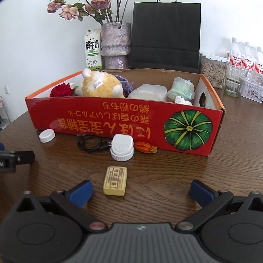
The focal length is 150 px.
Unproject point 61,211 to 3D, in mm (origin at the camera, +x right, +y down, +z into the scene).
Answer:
(-40, 43, 68)

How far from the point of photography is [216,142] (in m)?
0.214

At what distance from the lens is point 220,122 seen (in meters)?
0.156

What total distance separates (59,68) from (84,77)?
794 mm

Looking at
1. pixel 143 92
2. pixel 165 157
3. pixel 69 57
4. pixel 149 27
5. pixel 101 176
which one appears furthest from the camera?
pixel 69 57

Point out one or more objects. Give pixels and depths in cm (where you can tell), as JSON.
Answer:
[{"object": "yellow block", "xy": [115, 181], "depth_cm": 14.8}, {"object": "water bottles", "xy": [247, 59]}, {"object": "red cardboard box", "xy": [122, 123], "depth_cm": 19.8}]

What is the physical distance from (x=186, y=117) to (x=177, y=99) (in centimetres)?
14.8

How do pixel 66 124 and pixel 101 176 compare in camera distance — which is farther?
pixel 66 124

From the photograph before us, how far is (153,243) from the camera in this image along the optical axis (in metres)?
0.042

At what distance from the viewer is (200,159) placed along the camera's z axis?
0.186m

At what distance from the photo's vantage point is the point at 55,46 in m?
0.729

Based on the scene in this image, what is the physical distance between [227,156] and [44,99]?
30.0 centimetres

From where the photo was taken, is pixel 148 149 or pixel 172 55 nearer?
pixel 148 149

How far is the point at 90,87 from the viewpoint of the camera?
0.188m

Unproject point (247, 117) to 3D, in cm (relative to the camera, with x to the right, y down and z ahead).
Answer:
(29.0, -4.4, 29.7)

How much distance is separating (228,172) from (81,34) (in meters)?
0.856

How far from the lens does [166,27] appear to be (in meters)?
0.447

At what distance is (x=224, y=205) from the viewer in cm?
6.4
